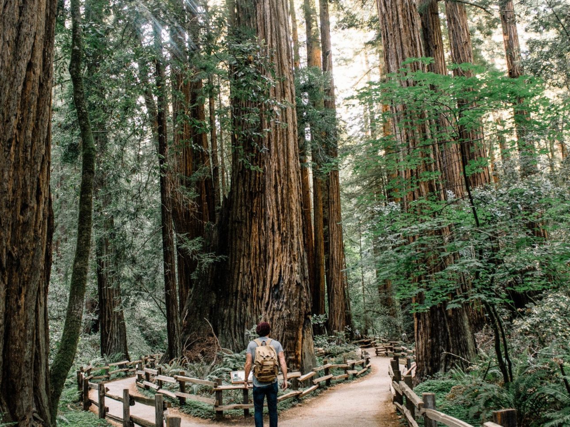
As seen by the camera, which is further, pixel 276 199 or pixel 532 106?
pixel 276 199

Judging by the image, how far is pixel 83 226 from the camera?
18.6ft

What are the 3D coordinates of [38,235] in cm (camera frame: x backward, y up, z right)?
(-403, -21, -235)

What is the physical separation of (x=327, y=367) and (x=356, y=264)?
5.87m

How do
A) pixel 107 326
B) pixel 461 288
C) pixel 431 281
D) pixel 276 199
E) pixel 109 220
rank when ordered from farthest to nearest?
1. pixel 107 326
2. pixel 109 220
3. pixel 276 199
4. pixel 461 288
5. pixel 431 281

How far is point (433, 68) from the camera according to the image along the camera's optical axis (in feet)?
31.0

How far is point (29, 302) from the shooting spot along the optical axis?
3.89 m

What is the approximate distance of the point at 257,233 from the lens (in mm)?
9357

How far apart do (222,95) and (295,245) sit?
907cm

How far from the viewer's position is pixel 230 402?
830 cm

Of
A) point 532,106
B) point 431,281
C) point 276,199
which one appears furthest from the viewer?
point 276,199

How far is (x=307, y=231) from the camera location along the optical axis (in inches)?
639

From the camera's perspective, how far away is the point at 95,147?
6184mm

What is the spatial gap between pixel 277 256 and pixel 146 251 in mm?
5725

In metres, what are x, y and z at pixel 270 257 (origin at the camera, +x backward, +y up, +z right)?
(-9.25, -0.97, -0.33)

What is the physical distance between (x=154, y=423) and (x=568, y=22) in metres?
12.0

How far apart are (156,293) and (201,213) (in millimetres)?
7128

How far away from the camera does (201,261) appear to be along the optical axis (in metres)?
10.4

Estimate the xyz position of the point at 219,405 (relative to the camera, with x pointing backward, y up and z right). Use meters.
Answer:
(-7.47, -3.42, -1.16)

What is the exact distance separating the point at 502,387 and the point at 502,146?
5.20 meters

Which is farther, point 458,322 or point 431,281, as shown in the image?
point 458,322

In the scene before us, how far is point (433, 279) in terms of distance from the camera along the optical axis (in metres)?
6.75

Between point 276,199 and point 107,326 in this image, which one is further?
point 107,326
